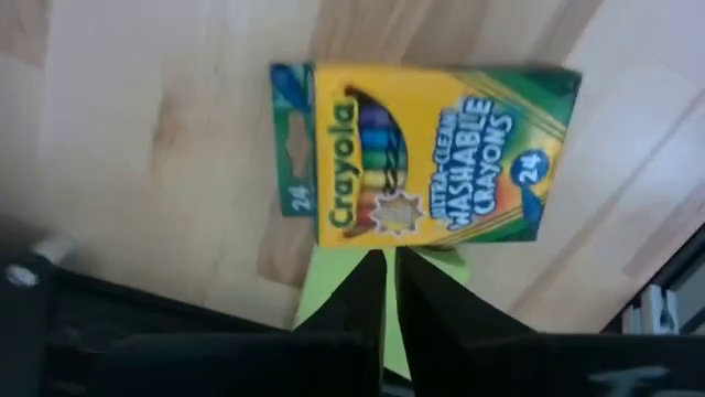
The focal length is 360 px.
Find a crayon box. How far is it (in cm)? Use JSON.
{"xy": [424, 154], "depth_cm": 13.9}
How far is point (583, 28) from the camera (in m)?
0.155
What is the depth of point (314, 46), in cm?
15.1
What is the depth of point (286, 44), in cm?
15.0
